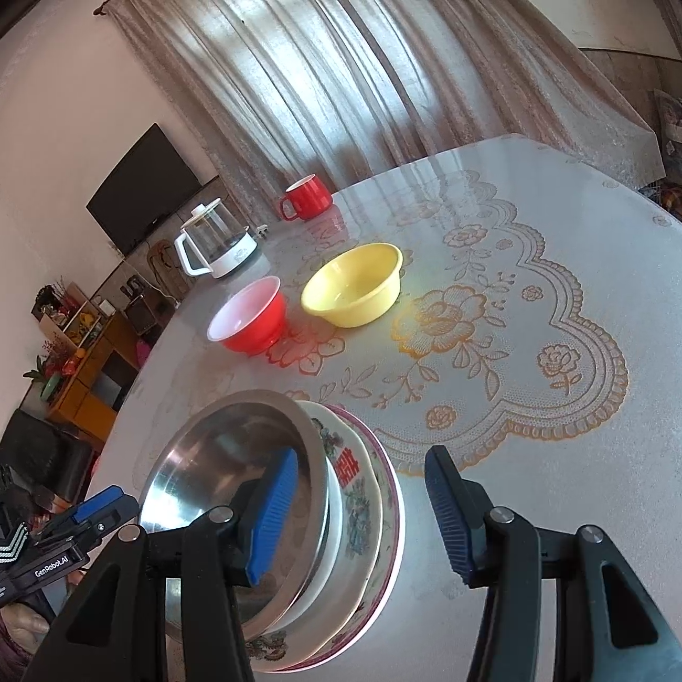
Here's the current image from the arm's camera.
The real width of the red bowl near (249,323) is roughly 92 mm.
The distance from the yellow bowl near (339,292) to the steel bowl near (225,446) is 220 mm.
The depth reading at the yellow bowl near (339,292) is 371 mm.
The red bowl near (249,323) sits 341 mm from the camera.
